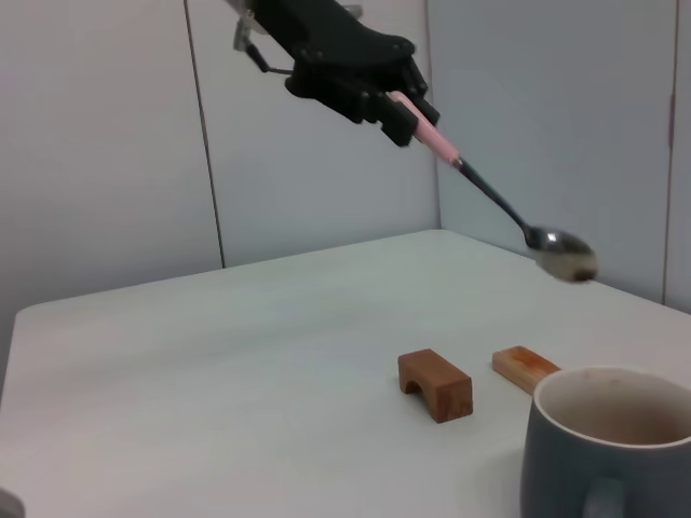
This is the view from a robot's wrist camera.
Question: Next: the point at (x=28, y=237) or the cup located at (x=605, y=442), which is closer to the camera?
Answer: the cup located at (x=605, y=442)

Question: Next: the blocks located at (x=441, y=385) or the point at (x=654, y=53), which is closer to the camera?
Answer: the blocks located at (x=441, y=385)

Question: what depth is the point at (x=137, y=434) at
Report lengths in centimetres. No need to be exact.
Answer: approx. 48 centimetres

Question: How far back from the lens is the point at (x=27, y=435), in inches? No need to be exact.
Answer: approx. 19 inches

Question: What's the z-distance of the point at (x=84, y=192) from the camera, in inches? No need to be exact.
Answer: approx. 32 inches

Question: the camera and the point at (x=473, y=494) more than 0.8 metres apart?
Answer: nope

